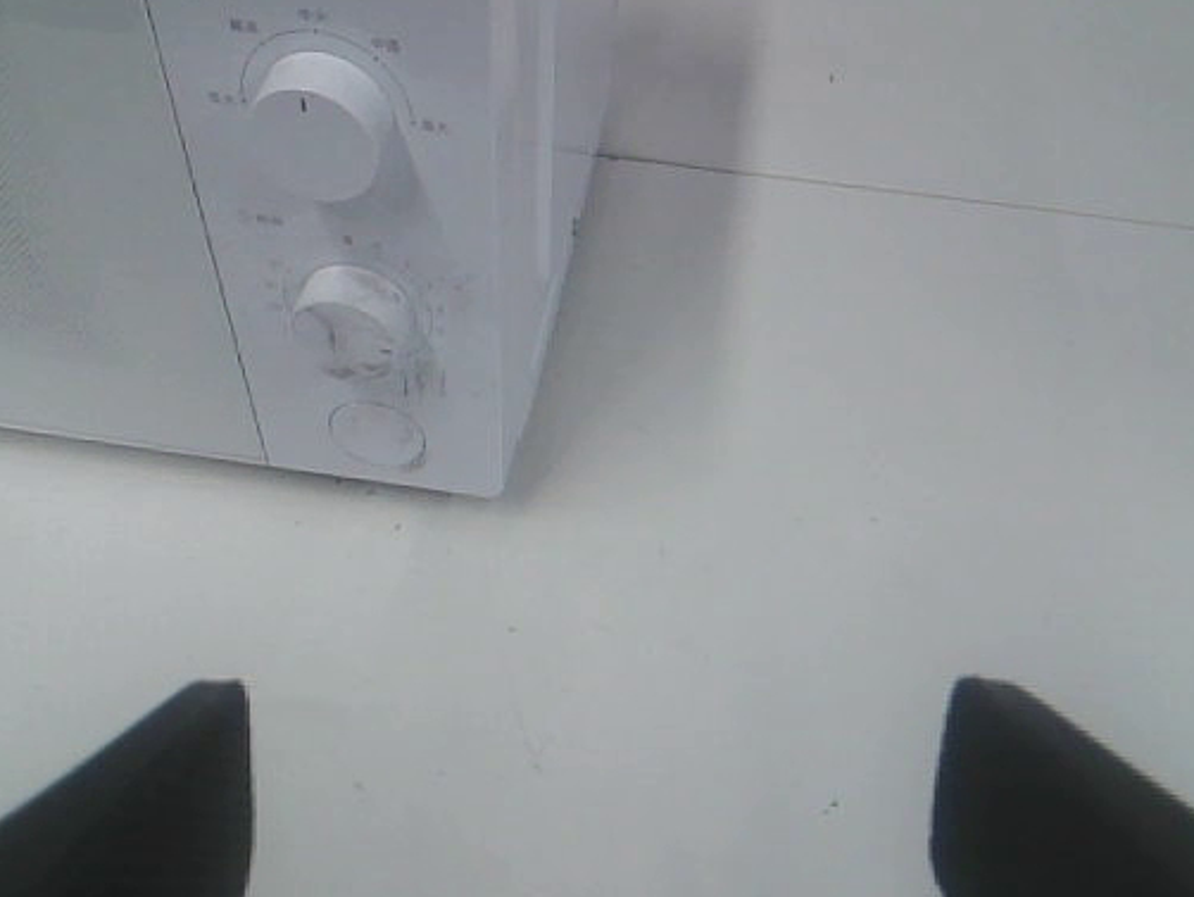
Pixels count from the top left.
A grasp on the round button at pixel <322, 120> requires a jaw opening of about 3.4 cm.
